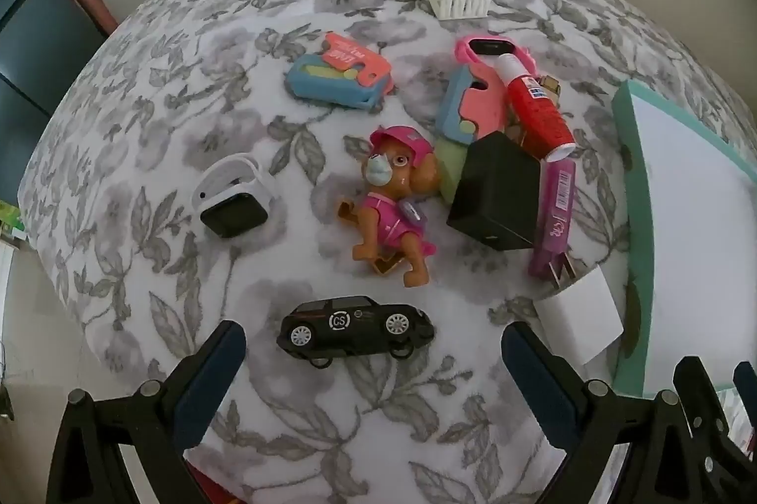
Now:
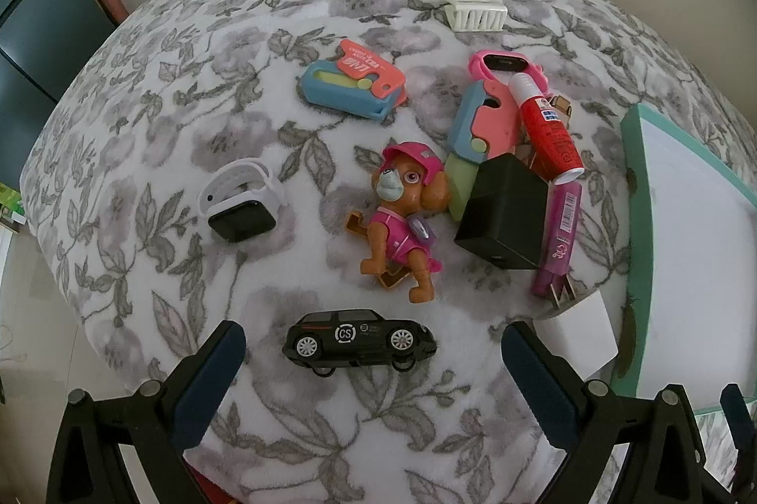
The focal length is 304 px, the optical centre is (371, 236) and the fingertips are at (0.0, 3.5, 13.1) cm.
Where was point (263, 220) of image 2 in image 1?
[255, 213]
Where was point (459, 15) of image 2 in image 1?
[443, 3]
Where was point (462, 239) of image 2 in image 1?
[454, 220]
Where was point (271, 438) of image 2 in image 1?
[271, 435]
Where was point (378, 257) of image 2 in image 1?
[369, 242]
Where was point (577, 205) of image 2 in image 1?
[571, 183]
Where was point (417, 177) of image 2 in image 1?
[405, 160]
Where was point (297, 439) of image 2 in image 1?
[297, 434]
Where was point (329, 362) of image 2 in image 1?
[324, 351]
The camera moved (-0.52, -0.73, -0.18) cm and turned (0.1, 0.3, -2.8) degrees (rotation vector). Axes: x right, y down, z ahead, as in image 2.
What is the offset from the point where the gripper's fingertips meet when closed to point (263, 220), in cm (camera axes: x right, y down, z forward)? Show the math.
Match in image 1: (255, 213)
Lens distortion: too large to triangulate
Estimated depth ≈ 17.1 cm
Right of the camera ≈ -6.4 cm
Down from the camera ≈ -1.0 cm
Offset = (right, down, depth) - fingertips = (-6.4, -1.0, 17.1) - (0.0, 3.5, 13.1) = (-6.4, -4.5, 4.0) cm
If I closed now, would that point be between the fingertips? no
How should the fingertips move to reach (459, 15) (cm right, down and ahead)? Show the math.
Match in image 1: (443, 3)
Lens distortion: too large to triangulate
Estimated depth ≈ 20.3 cm
Right of the camera ≈ 7.6 cm
Down from the camera ≈ -19.2 cm
Offset = (right, down, depth) - fingertips = (7.6, -19.2, 20.3) - (0.0, 3.5, 13.1) = (7.6, -22.7, 7.2) cm
If I closed now, would that point be between the fingertips? no
